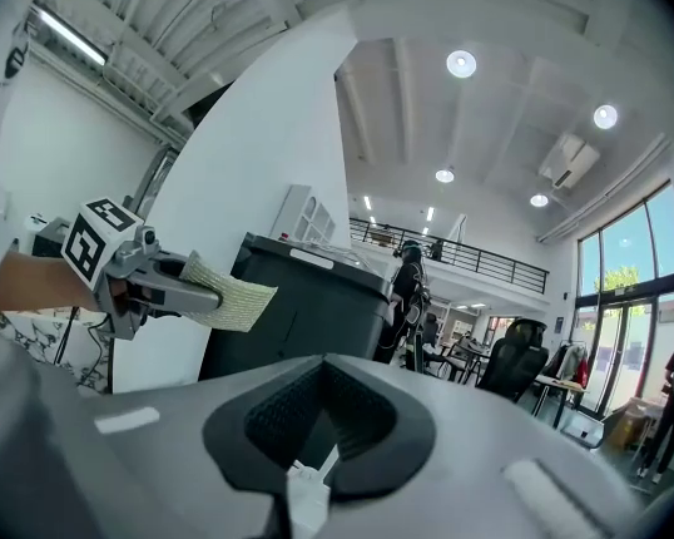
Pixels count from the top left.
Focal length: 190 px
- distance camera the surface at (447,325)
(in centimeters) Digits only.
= 528.7
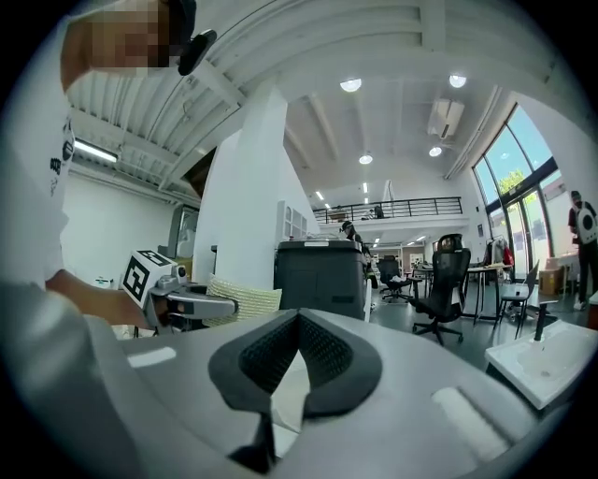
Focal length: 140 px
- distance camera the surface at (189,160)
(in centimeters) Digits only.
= 161.5
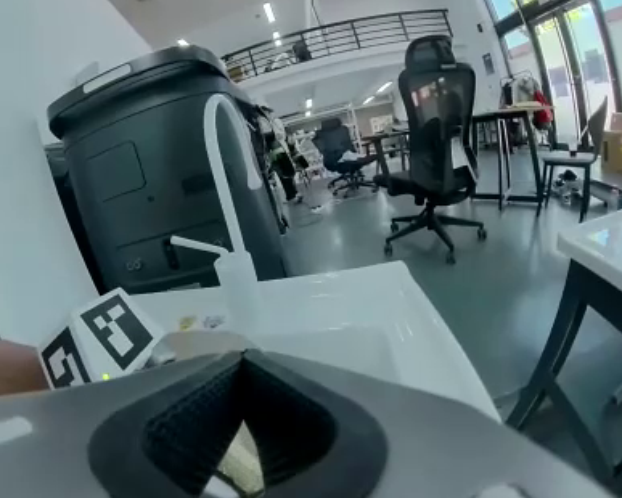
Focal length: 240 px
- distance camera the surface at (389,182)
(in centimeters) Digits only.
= 145.9
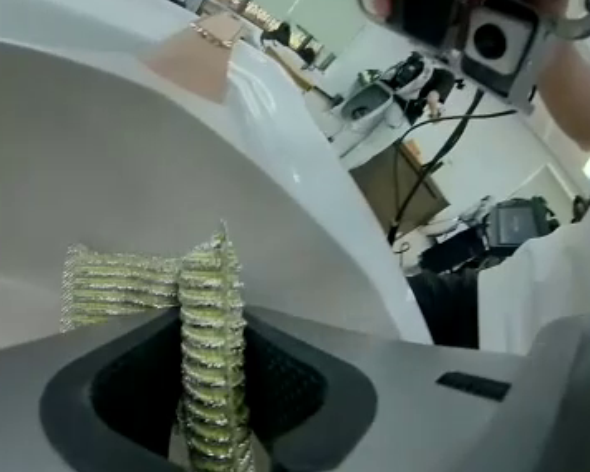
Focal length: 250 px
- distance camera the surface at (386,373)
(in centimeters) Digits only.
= 6.6
